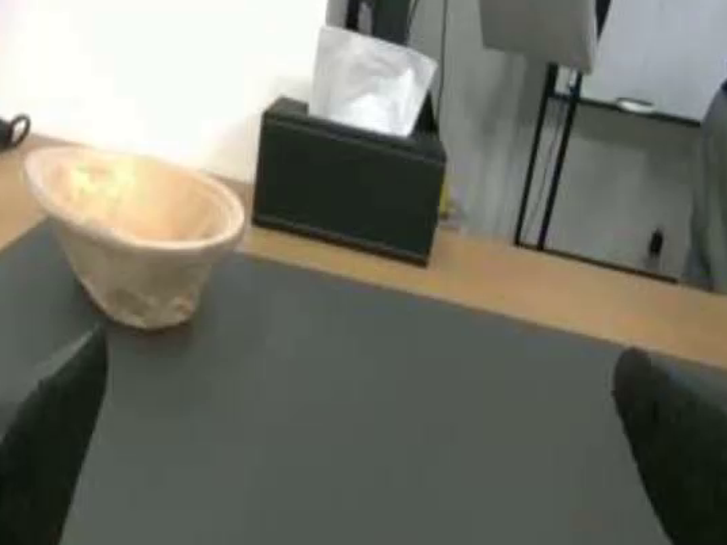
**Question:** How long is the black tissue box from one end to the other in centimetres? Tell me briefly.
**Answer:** About 19.7 cm.

